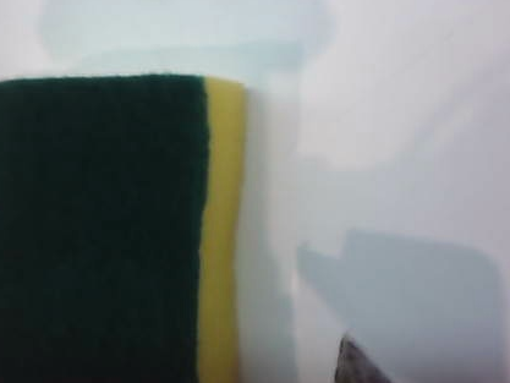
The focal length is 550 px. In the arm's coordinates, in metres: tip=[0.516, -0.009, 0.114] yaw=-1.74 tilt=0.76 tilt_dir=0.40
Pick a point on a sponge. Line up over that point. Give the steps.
Sponge: at (94, 249)
Spot straight below the gripper: (267, 280)
Error right in the picture ≈ -0.037 m
Error up in the picture ≈ 0.010 m
Picture right, in the arm's axes = (cos(yaw), sin(yaw)) = (cos(-1.74), sin(-1.74)) = (-0.168, -0.986)
Picture up, in the arm's axes = (-sin(yaw), cos(yaw)) = (0.986, -0.168)
Move = error right · picture right + error up · picture up = -0.037 · (-0.168, -0.986) + 0.010 · (0.986, -0.168) = (0.016, 0.035) m
Target = tip + move = (0.516, -0.009) + (0.016, 0.035) = (0.532, 0.026) m
Length of the move = √(0.016² + 0.035²) = 0.038 m
Lined up already (within 0.02 m)? 0.038 ≥ 0.02, so no
